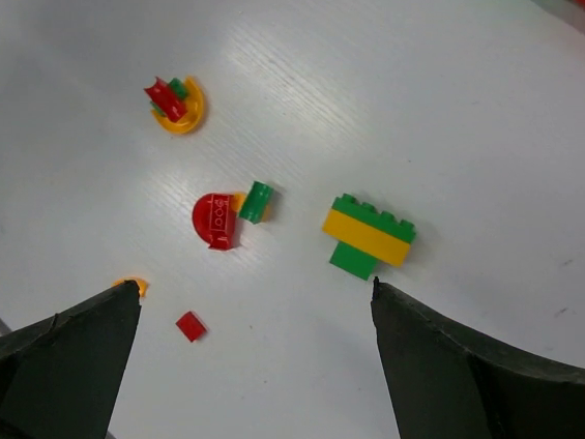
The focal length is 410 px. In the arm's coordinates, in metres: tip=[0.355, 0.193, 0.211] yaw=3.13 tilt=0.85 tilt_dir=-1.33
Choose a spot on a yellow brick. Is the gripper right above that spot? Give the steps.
Yellow brick: at (348, 230)
Going straight down, the gripper lands at: (329, 248)
Gap right in the picture: about 0.019 m
Gap up in the picture: about 0.016 m
Picture right, in the arm's axes = (cos(yaw), sin(yaw)) = (cos(3.13), sin(3.13)) = (-1.000, 0.012)
Picture up, in the arm's axes = (-sin(yaw), cos(yaw)) = (-0.012, -1.000)
Move = gap right * picture right + gap up * picture up = 0.019 * (-1.000, 0.012) + 0.016 * (-0.012, -1.000) = (-0.019, -0.016) m
New position = tip + move = (0.355, 0.193) + (-0.019, -0.016) = (0.336, 0.177) m
Distance to move = sqrt((-0.019)^2 + (-0.016)^2) = 0.025 m
Lined up (within 0.02 m)? 0.025 >= 0.02, so no
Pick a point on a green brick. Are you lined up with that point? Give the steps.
Green brick: at (346, 204)
Going straight down, the gripper lands at: (329, 248)
Gap right in the picture: about 0.017 m
Gap up in the picture: about 0.035 m
Picture right, in the arm's axes = (cos(yaw), sin(yaw)) = (cos(3.13), sin(3.13)) = (-1.000, 0.012)
Picture up, in the arm's axes = (-sin(yaw), cos(yaw)) = (-0.012, -1.000)
Move = gap right * picture right + gap up * picture up = 0.017 * (-1.000, 0.012) + 0.035 * (-0.012, -1.000) = (-0.017, -0.035) m
New position = tip + move = (0.355, 0.193) + (-0.017, -0.035) = (0.338, 0.158) m
Distance to move = sqrt((-0.017)^2 + (-0.035)^2) = 0.039 m
Lined up (within 0.02 m)? 0.039 >= 0.02, so no
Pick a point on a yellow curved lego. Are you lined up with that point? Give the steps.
Yellow curved lego: at (194, 103)
Going straight down, the gripper lands at: (329, 248)
Gap right in the picture: about -0.116 m
Gap up in the picture: about 0.126 m
Picture right, in the arm's axes = (cos(yaw), sin(yaw)) = (cos(3.13), sin(3.13)) = (-1.000, 0.012)
Picture up, in the arm's axes = (-sin(yaw), cos(yaw)) = (-0.012, -1.000)
Move = gap right * picture right + gap up * picture up = -0.116 * (-1.000, 0.012) + 0.126 * (-0.012, -1.000) = (0.114, -0.127) m
New position = tip + move = (0.355, 0.193) + (0.114, -0.127) = (0.469, 0.066) m
Distance to move = sqrt(0.114^2 + (-0.127)^2) = 0.171 m
Lined up (within 0.02 m)? 0.171 >= 0.02, so no
